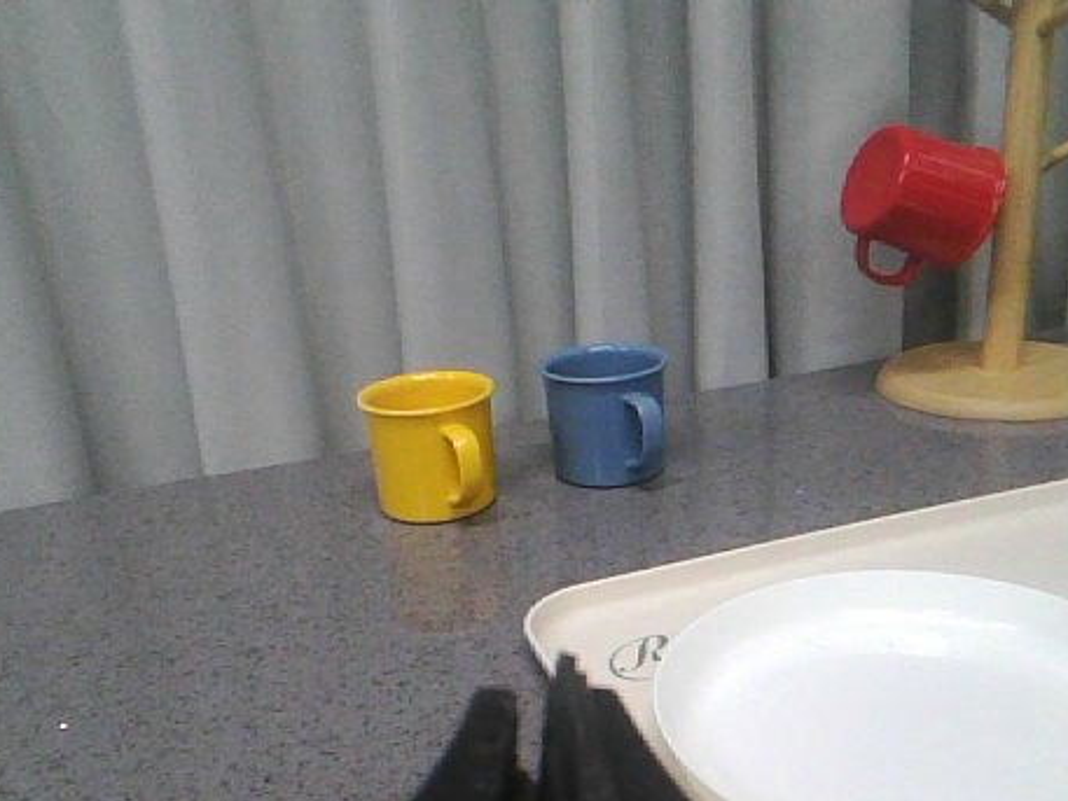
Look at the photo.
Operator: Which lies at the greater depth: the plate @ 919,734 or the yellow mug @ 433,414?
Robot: Farther: the yellow mug
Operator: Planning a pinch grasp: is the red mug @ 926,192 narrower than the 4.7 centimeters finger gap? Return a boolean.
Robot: false
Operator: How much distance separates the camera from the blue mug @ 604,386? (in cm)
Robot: 63.5 centimeters from the camera.
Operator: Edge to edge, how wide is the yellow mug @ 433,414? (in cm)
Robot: About 6.6 centimeters across.
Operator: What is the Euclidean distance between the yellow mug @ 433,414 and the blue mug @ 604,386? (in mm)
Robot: Close to 99 millimeters.
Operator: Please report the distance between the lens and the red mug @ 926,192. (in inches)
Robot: Maybe 26.5 inches.
